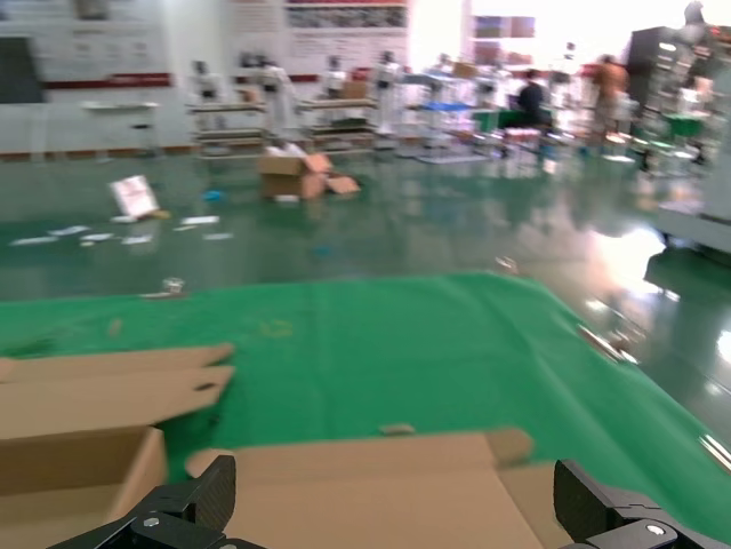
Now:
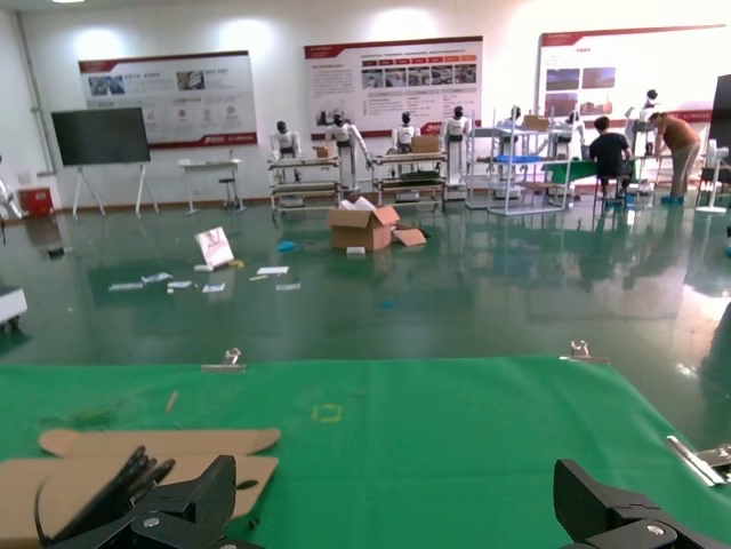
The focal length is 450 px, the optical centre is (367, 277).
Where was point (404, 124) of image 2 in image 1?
[333, 68]
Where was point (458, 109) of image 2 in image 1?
[387, 54]
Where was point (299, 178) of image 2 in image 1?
[223, 125]
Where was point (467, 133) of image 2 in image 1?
[397, 79]
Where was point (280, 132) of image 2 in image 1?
[199, 73]
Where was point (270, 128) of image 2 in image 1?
[186, 69]
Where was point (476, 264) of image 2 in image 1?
[407, 212]
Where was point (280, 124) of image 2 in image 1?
[199, 64]
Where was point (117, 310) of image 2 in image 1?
[26, 266]
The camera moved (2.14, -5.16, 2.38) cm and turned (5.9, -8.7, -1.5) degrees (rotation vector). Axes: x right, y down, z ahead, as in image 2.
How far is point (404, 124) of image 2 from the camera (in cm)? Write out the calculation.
In image 1: (333, 68)
Lens distortion: small
Corrected for the turn = (333, 68) rotated by (-5.9, 8.7, 1.5) degrees = (406, 122)
Shift in x = 406 - 404 = 2 px, too small to triangulate
Estimated depth ≈ 676.8 cm
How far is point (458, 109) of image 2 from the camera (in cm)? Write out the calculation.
In image 1: (387, 54)
Lens distortion: small
Corrected for the turn = (387, 54) rotated by (-5.9, 8.7, 1.5) degrees = (459, 107)
Shift in y = 107 - 109 = -2 px, too small to triangulate
Estimated depth ≈ 663.1 cm
